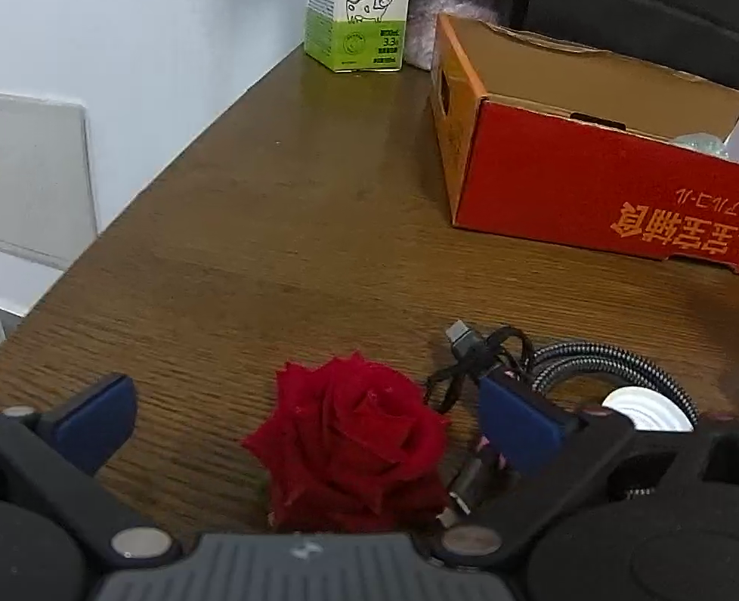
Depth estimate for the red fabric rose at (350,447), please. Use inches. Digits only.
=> 5.5
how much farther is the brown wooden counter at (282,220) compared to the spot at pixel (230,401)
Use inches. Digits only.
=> 3.5
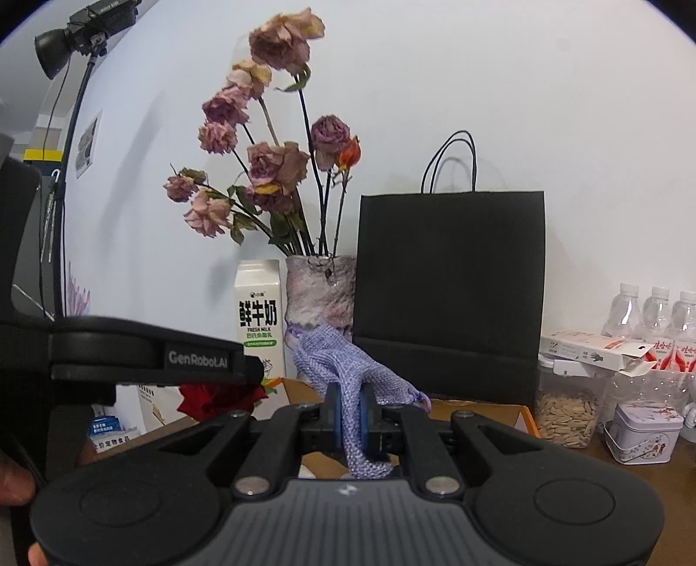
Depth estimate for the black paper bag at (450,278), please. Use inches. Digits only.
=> 15.1
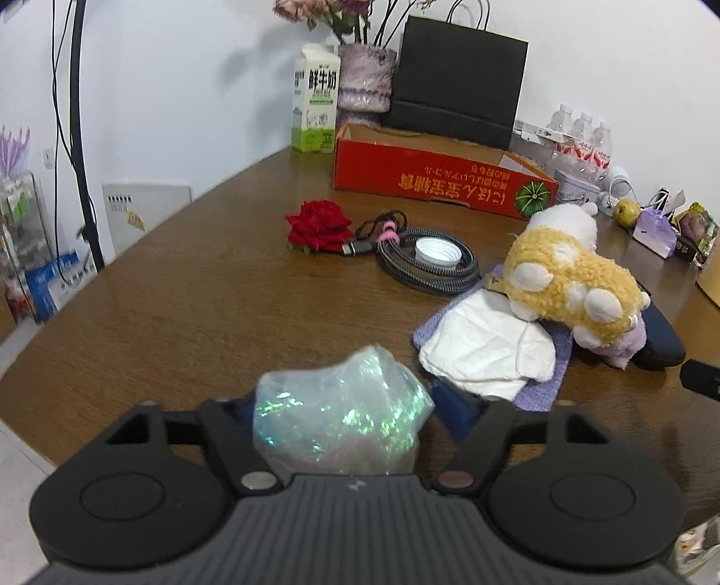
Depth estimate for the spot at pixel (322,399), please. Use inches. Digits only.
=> 4.1
